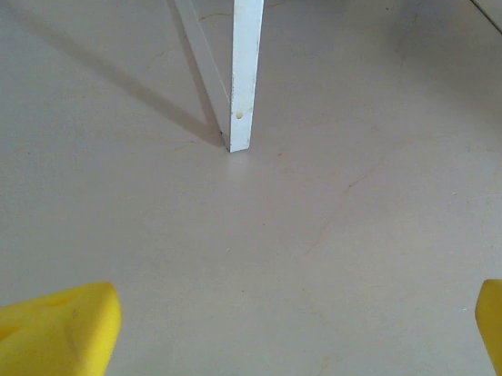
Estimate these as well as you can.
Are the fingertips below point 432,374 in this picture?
No.

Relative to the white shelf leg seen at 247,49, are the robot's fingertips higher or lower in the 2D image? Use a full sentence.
In the 2D image, the robot's fingertips appear lower than the white shelf leg seen at 247,49.

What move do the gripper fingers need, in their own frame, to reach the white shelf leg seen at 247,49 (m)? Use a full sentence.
Measured from the fingertips in the gripper frame, the white shelf leg seen at 247,49 lies 0.020 meters left, 0.052 meters up and 0.083 meters forward.

